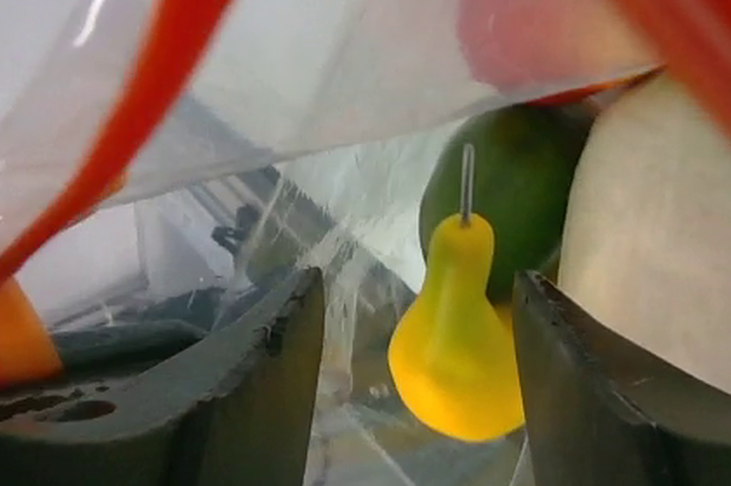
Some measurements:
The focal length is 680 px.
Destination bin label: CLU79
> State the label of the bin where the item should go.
CLU79
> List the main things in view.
A toy pear, a dark green rounded object, a large whitish object, clear plastic, red-orange strips and two gripper jaws.
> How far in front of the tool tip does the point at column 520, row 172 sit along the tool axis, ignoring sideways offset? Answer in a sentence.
Moving straight along its axis, the tool tip reaches the level of the point at column 520, row 172 after 0.067 m.
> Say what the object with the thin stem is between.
It is between the two dark gripper jaws.
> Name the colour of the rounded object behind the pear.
Dark green
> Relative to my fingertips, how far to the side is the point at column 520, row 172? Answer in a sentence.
The lateral move that lines the hand up with the point at column 520, row 172 is 0.036 m right.
